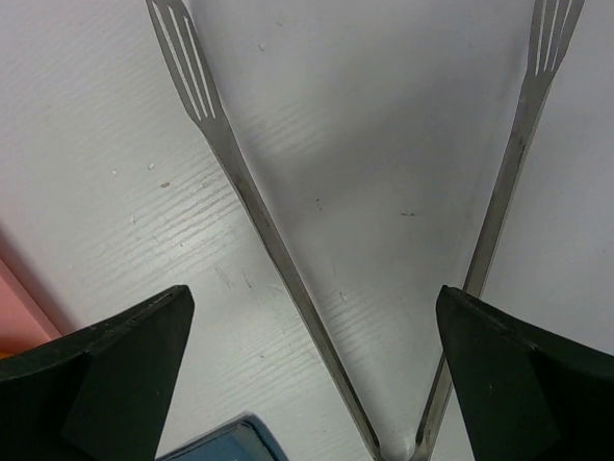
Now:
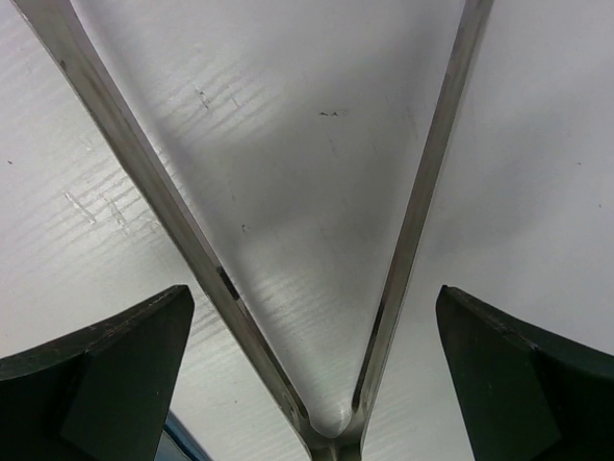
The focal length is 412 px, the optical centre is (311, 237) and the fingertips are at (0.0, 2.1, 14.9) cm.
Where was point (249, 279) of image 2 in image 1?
[343, 333]
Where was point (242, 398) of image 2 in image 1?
[330, 428]
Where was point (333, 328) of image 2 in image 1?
[405, 375]
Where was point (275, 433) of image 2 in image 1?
[353, 460]
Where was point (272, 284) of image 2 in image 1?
[360, 338]
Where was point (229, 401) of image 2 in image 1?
[319, 430]
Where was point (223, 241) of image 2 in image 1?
[326, 304]
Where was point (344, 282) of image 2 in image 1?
[415, 338]
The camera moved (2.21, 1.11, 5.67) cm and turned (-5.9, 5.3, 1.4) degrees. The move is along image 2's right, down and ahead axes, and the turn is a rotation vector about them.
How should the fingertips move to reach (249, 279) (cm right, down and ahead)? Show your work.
Same point in image 1: (343, 333)
Lens distortion: small
With the camera's turn undone = (343, 333) rotated by (5.9, -5.3, -1.4) degrees = (306, 289)
Parallax in x = 306 − 249 = 57 px
Pixels from centre = 306 − 311 = -5 px
Depth = (focal length × move right − pixels from centre × move ahead) ÷ parallax = (412 × 2.21 − (-5) × 5.67) ÷ 57 = (910.52 − (-28.35)) ÷ 57 = 938.87 ÷ 57 = 16.5 cm
Right of the camera = (x − centre x) × depth ÷ focal length = (249 − 311) × 16.5 ÷ 412 = -2.5 cm
Down from the camera = (y − centre y) × depth ÷ focal length = (279 − 237) × 16.5 ÷ 412 = 1.7 cm
From the fingertips = (right, down, depth) − fingertips = (-2.5, 1.7, 16.5) − (0.0, 2.1, 14.9) = (-2.5, -0.4, 1.6) cm
If I closed now, would that point be between the fingertips? maybe
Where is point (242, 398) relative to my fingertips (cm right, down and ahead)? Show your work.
Same point in image 1: (330, 428)
Lens distortion: small
With the camera's turn undone = (330, 428) rotated by (5.9, -5.3, -1.4) degrees = (296, 379)
Parallax in x = 296 − 242 = 54 px
Pixels from centre = 296 − 311 = -15 px
Depth = (focal length × move right − pixels from centre × move ahead) ÷ parallax = (412 × 2.21 − (-15) × 5.67) ÷ 54 = (910.52 − (-85.05)) ÷ 54 = 995.57 ÷ 54 = 18.4 cm
Right of the camera = (x − centre x) × depth ÷ focal length = (242 − 311) × 18.4 ÷ 412 = -3.1 cm
Down from the camera = (y − centre y) × depth ÷ focal length = (398 − 237) × 18.4 ÷ 412 = 7.2 cm
From the fingertips = (right, down, depth) − fingertips = (-3.1, 7.2, 18.4) − (0.0, 2.1, 14.9) = (-3.1, 5.1, 3.5) cm
If I closed now, would that point be between the fingertips? no
